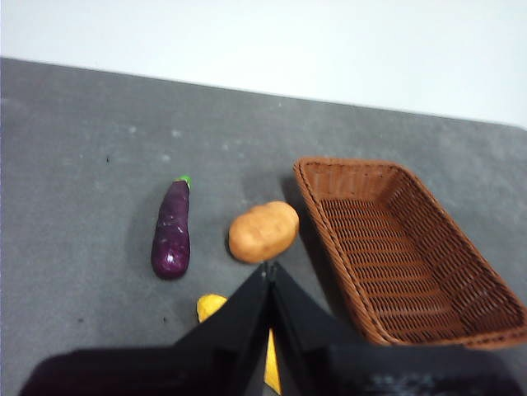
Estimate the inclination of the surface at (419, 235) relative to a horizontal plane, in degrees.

around 73 degrees

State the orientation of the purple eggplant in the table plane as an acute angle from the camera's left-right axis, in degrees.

around 83 degrees

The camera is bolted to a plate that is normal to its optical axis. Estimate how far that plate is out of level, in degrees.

around 51 degrees

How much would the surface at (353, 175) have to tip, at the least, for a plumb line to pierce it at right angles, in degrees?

around 79 degrees

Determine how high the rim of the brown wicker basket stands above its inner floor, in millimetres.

around 57 mm

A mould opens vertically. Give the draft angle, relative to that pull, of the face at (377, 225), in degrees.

around 88 degrees

